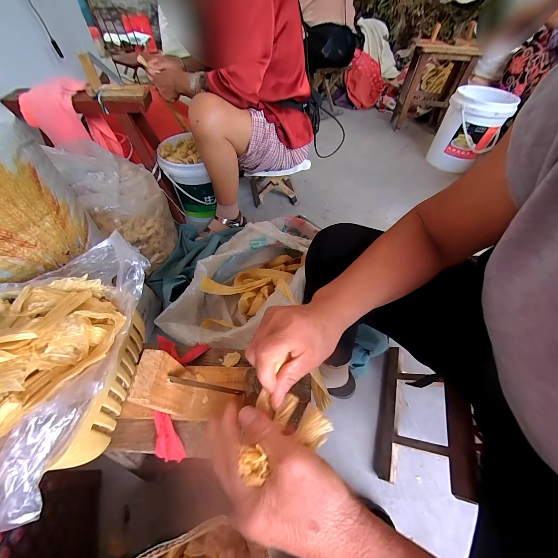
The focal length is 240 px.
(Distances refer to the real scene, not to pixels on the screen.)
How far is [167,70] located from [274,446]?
1.005 m

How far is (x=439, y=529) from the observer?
1.617 feet

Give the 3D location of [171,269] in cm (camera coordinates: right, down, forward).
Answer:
(-35.6, -3.3, 79.9)

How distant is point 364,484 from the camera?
0.543m

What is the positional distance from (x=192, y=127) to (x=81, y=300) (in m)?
0.595

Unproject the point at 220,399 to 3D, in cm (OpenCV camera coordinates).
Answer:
(-6.9, 14.3, 28.6)

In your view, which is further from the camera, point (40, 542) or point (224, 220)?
point (224, 220)

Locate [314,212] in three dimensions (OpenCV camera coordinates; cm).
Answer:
(16.3, -30.6, 110.5)

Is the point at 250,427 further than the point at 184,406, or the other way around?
the point at 184,406

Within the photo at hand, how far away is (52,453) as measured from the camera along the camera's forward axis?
0.182 m

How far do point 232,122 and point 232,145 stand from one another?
6.3 centimetres

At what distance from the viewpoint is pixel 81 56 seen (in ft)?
2.289

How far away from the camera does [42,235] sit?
0.367 m

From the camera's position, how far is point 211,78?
24.88 inches

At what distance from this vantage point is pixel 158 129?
1.016 m

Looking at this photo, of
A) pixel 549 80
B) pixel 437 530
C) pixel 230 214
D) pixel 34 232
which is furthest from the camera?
pixel 230 214

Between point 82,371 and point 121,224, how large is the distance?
555 mm

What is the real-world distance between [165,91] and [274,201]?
54.0 centimetres

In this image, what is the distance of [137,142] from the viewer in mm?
878

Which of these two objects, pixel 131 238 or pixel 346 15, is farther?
pixel 346 15

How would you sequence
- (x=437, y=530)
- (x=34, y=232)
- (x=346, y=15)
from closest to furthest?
(x=34, y=232) → (x=437, y=530) → (x=346, y=15)

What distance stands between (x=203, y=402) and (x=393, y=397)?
52.6 centimetres

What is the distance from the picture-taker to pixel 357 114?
181.1 centimetres
